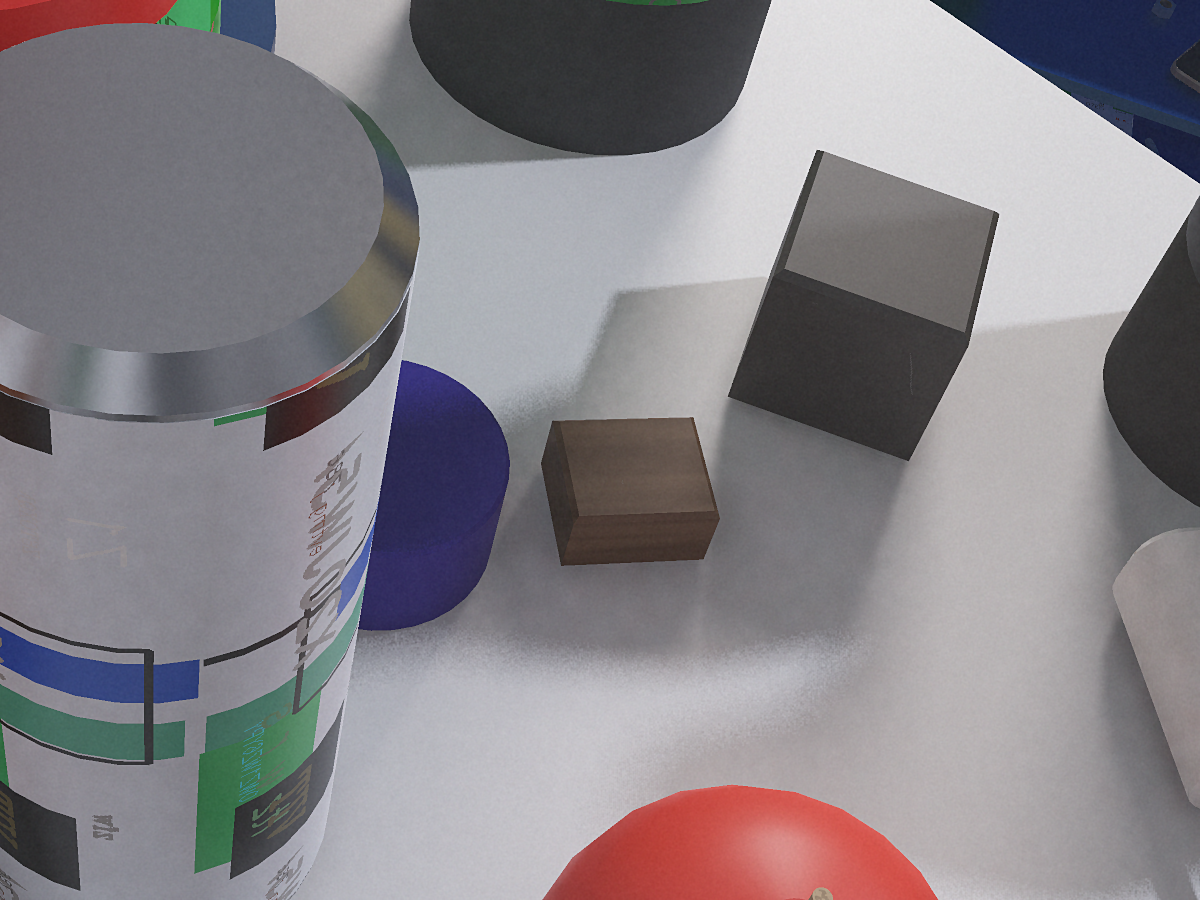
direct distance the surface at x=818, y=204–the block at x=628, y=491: 6.6 cm
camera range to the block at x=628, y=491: 32.2 cm
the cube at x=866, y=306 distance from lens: 33.1 cm
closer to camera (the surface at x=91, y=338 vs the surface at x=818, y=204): the surface at x=91, y=338
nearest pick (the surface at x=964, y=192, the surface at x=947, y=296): the surface at x=947, y=296
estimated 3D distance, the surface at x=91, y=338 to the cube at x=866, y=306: 18.7 cm
